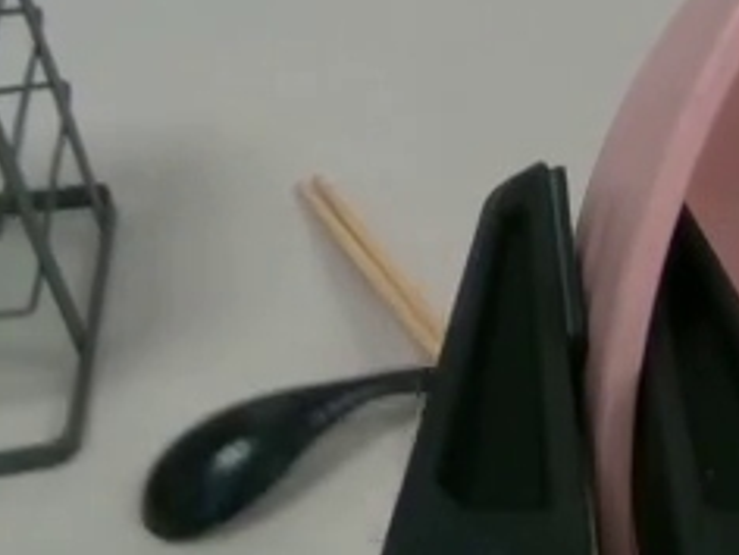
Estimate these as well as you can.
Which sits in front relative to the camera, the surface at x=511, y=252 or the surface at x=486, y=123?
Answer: the surface at x=511, y=252
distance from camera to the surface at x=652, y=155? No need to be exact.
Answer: 3 in
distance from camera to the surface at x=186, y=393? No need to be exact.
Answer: 15 in
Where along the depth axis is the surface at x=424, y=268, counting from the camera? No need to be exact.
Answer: 17 in
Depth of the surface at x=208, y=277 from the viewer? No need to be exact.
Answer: 17 in
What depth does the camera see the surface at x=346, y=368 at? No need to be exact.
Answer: 15 in
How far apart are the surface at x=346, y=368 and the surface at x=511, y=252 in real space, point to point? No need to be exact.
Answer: 12 in
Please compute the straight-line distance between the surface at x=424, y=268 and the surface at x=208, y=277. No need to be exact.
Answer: 4 in
